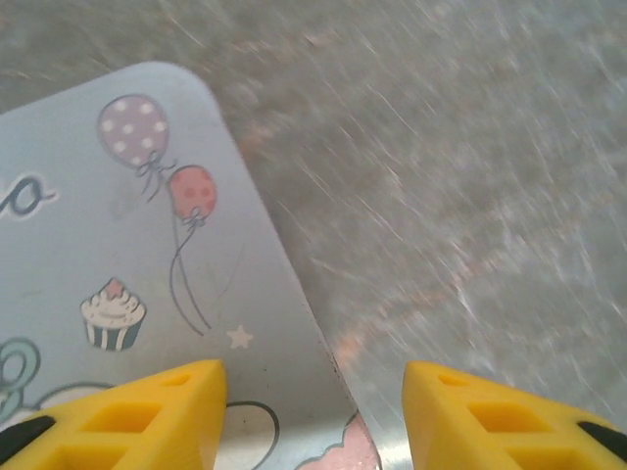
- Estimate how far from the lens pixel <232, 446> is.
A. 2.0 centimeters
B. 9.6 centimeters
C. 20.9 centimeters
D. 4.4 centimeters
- B.
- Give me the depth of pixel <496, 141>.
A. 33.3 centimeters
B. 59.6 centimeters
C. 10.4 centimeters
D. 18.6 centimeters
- D.
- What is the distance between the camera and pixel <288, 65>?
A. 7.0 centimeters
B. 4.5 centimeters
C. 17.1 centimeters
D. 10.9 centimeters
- C.
